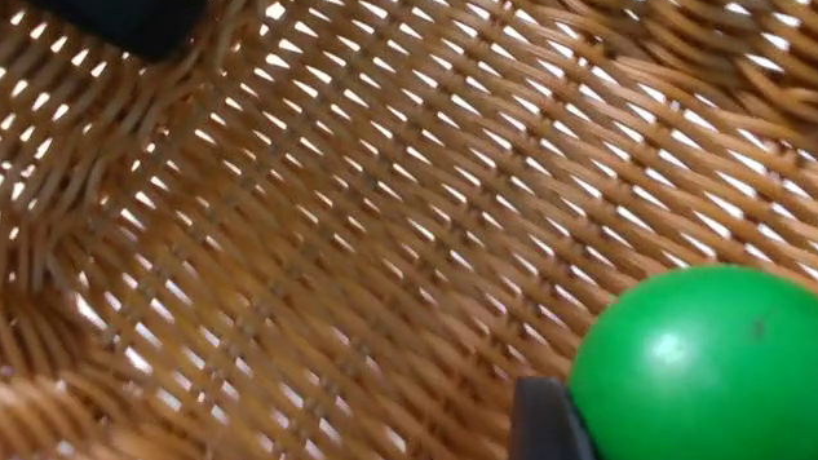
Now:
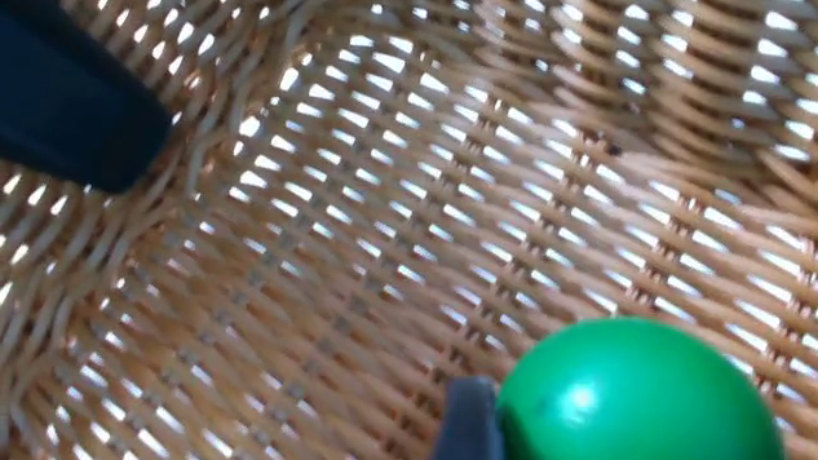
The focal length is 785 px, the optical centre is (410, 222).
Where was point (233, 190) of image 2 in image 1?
[257, 70]
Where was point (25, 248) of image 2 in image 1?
[65, 107]
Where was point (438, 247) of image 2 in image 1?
[445, 132]
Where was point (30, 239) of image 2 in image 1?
[71, 99]
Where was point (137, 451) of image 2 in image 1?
[161, 300]
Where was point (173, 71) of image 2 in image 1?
out of view
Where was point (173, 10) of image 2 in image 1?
out of view
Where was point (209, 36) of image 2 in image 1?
out of view
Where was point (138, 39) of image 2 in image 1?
out of view
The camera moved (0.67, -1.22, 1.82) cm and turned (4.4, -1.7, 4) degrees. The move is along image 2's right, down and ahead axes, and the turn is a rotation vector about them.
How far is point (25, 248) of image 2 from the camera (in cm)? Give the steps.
In image 1: (65, 107)
Lens distortion: small
With the camera's turn undone = (65, 107) rotated by (-4.4, 1.7, -4) degrees = (90, 192)
Disparity in x = 90 - 25 = 65 px
Pixels from centre = 90 - 410 = -320 px
Depth = (focal length * move right - pixels from centre * move ahead) / disparity = (785 * 0.67 - (-320) * 1.82) / 65 = (525.95 - (-582.4)) / 65 = 1108.35 / 65 = 17.1 cm
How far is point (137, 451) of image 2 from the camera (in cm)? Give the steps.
In image 1: (161, 300)
Lens distortion: small
With the camera's turn undone = (161, 300) rotated by (-4.4, 1.7, -4) degrees = (192, 377)
Disparity in y = 377 - 451 = -74 px
Pixels from centre = 377 - 222 = 155 px
Depth = (focal length * move down - pixels from centre * move ahead) / disparity = (785 * (-1.22) - 155 * 1.82) / (-74) = (-957.7 - 282.1) / (-74) = -1239.8 / (-74) = 16.8 cm
